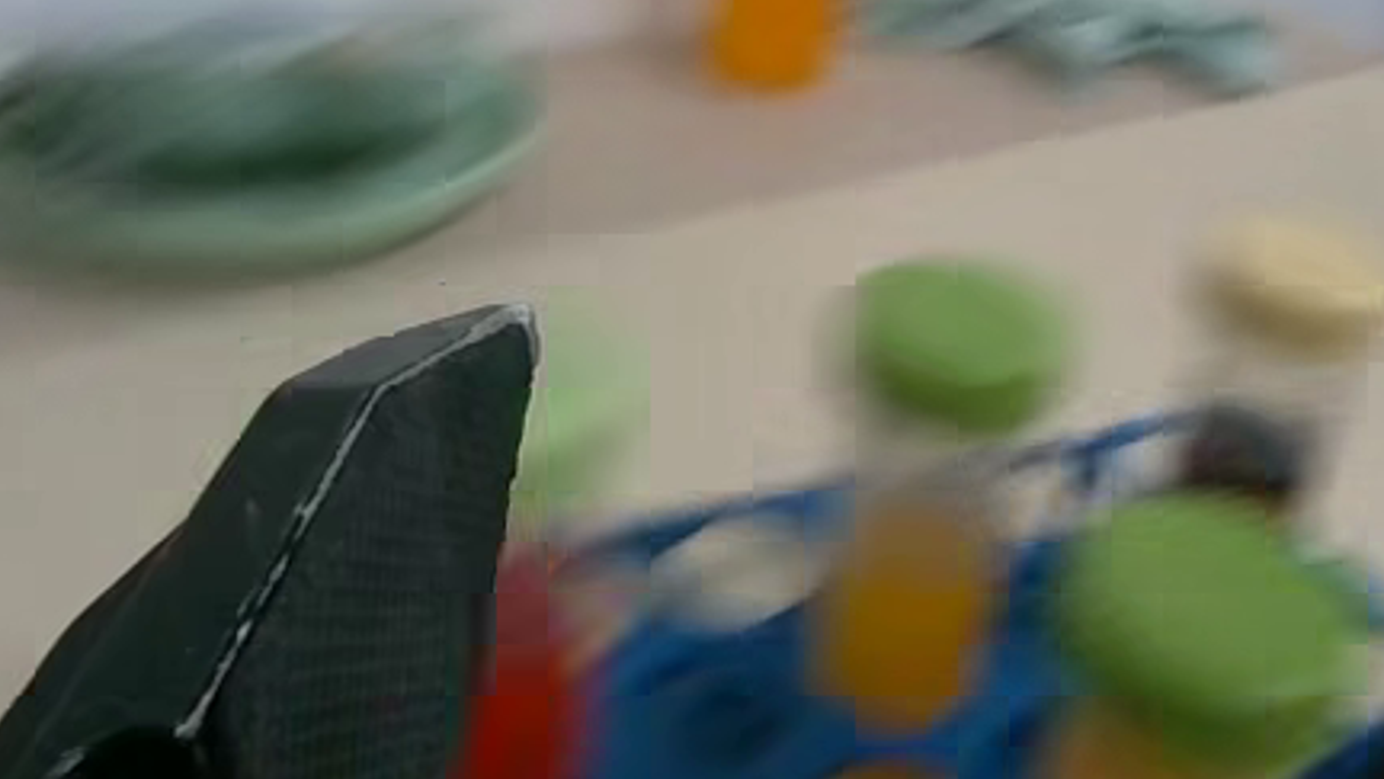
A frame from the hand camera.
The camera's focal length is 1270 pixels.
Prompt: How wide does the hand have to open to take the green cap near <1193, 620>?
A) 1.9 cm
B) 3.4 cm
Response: B

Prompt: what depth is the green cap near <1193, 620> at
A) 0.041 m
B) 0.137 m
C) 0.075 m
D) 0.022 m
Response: B

